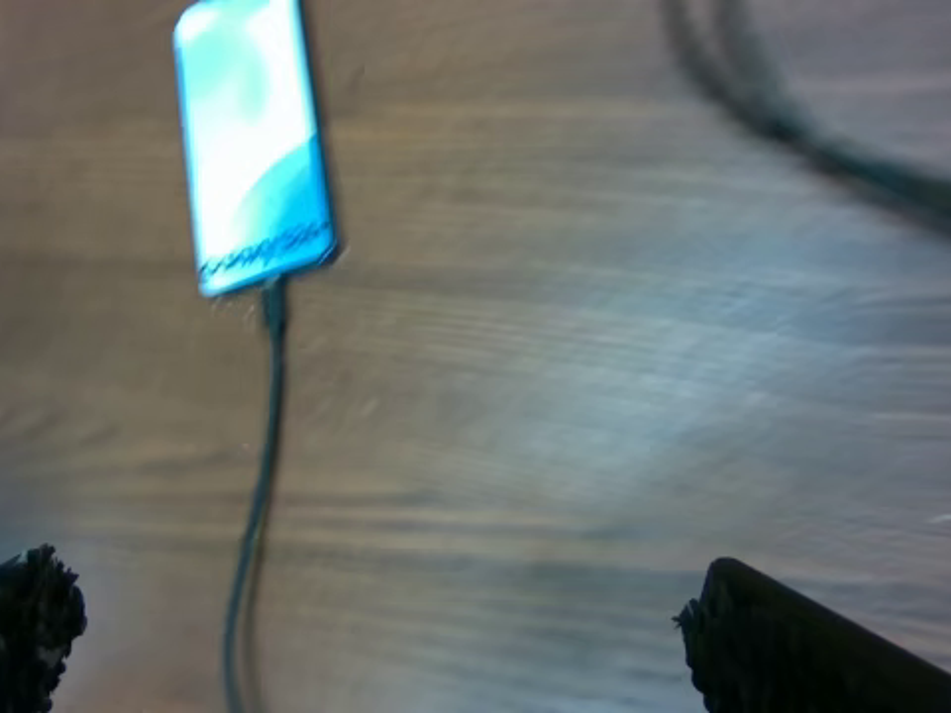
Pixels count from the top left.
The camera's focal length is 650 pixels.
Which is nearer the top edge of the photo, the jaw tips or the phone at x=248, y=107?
The phone at x=248, y=107.
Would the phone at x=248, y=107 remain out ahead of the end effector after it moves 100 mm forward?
Yes.
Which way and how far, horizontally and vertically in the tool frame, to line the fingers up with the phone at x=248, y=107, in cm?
Left 7.1 cm and up 5.1 cm.
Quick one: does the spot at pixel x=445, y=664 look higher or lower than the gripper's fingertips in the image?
Lower.
